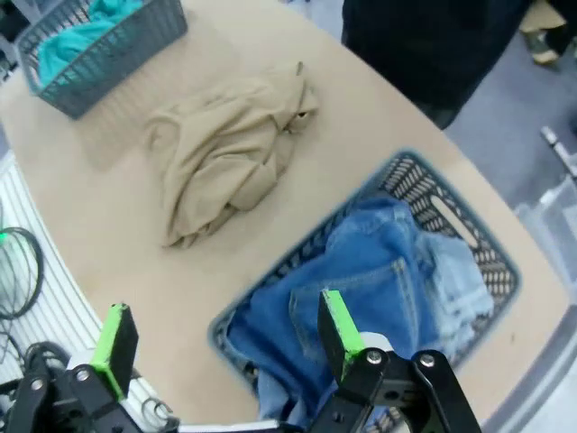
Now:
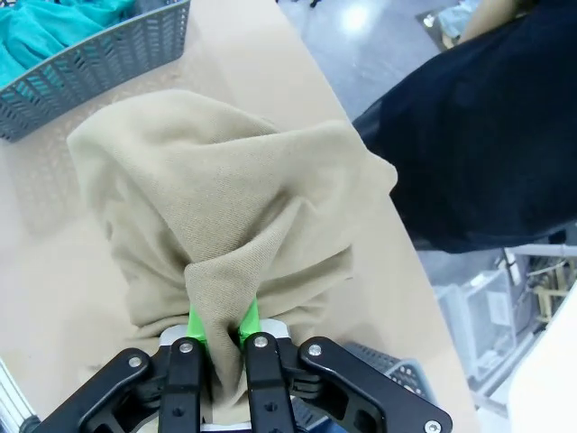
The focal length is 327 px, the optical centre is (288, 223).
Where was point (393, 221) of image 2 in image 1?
[382, 86]
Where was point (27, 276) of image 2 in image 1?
[99, 203]
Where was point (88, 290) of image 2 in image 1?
[147, 196]
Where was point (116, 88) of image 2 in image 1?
[147, 63]
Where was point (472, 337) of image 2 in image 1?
[559, 256]
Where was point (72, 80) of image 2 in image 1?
[113, 59]
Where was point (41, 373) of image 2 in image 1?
[111, 282]
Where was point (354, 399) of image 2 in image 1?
on the gripper
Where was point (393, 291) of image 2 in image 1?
[403, 140]
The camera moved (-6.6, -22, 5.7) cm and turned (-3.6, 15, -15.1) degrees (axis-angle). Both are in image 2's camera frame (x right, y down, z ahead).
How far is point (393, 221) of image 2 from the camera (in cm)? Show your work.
Same point in image 1: (382, 86)
Lens distortion: too large to triangulate
Estimated depth: about 44.3 cm
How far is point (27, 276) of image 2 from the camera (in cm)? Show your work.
Same point in image 1: (99, 203)
Lens distortion: too large to triangulate
Estimated depth: about 31.4 cm
